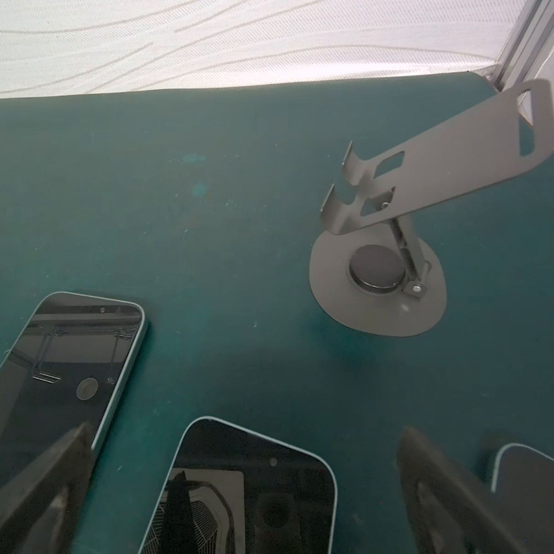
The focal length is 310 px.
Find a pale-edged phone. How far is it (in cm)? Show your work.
Pixel: (245, 495)
Opposite edges: (163, 485), (336, 485)
Span in the image = 336 − 163 = 173 px
Real span ≈ 7.8 cm
Distance = focal length × real span ÷ span in the image = 310 × 7.8 ÷ 173 = 14.0 cm
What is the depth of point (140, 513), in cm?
14.0
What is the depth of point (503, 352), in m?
0.173
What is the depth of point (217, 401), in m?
0.166
